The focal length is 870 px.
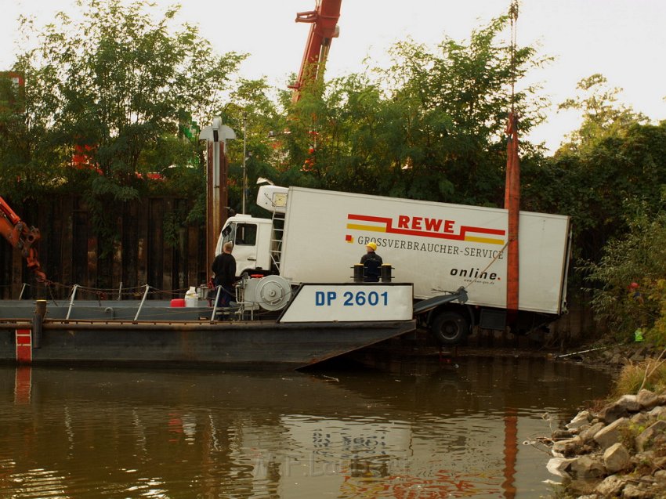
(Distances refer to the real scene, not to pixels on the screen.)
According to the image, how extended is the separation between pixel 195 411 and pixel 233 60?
50.8ft

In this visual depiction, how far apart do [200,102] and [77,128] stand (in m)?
3.75

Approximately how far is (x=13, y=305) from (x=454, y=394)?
33.2 feet

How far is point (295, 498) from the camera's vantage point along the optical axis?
8.47 meters

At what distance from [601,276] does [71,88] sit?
49.9ft

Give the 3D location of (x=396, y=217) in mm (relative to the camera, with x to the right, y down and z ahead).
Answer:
(1391, -700, 19031)

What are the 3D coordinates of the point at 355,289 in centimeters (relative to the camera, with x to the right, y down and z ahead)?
(44, 78, 1708)

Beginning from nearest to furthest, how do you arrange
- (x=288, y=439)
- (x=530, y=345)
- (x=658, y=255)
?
(x=288, y=439) → (x=658, y=255) → (x=530, y=345)

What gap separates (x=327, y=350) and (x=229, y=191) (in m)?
8.26

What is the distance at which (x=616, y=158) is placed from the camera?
73.4ft

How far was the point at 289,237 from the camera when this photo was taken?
19.0 m

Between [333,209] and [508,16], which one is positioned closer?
[333,209]

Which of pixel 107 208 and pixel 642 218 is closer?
pixel 642 218

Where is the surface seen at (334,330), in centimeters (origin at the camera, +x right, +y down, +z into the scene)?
(4, 158, 1692)

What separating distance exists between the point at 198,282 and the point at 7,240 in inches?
199

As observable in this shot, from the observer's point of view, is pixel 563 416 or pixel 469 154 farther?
pixel 469 154

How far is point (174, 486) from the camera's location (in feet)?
28.7

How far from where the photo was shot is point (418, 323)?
63.0ft

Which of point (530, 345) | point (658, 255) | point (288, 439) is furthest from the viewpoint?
point (530, 345)

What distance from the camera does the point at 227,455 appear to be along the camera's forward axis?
396 inches

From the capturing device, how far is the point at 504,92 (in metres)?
24.0

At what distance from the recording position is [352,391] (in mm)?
15148

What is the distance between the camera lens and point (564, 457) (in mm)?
10047
